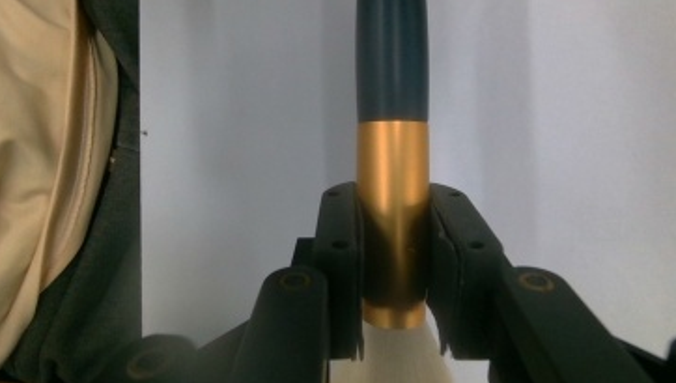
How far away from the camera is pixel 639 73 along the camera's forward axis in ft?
0.49

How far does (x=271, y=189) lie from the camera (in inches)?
6.75

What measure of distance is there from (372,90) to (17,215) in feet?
0.76

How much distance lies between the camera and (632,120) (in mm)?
152

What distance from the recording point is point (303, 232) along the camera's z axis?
0.17 m

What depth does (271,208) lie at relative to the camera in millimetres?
172

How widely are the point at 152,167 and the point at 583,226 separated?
0.589 feet

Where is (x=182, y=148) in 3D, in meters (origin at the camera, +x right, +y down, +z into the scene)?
(-0.067, -0.018, 0.176)

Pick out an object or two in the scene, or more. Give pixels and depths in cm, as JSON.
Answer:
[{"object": "white bristles", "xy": [393, 380], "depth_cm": 7.7}, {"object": "brush", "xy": [391, 109], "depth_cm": 7.3}, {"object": "gold ferrule", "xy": [393, 221], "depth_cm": 7.7}, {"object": "white desk", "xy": [611, 109], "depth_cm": 15.2}]

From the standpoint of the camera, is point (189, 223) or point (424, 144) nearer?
point (424, 144)

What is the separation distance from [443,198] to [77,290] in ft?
0.79

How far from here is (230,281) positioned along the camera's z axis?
175 mm

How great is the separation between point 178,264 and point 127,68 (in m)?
0.14

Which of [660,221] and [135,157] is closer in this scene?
[660,221]

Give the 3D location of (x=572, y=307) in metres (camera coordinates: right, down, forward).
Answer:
(0.036, 0.018, 0.060)

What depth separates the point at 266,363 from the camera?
0.165 ft

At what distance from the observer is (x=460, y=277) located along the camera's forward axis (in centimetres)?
6.8

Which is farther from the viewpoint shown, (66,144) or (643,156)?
(66,144)
